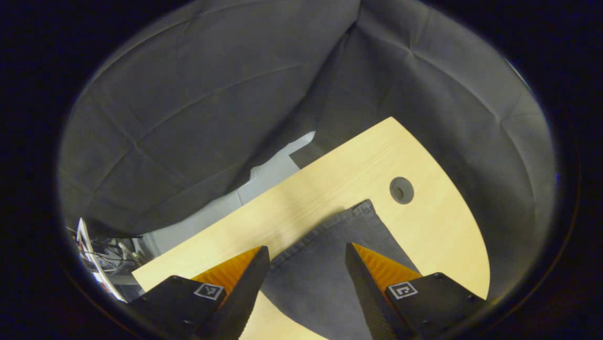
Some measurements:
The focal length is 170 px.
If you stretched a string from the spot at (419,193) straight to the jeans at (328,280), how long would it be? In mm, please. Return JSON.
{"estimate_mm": 80}
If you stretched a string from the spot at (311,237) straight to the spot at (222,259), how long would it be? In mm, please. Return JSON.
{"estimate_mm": 51}
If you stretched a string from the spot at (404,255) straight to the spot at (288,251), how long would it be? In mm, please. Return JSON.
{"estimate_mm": 65}
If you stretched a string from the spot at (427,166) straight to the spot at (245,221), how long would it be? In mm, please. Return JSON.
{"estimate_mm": 124}
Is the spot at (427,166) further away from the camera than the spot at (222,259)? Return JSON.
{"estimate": true}
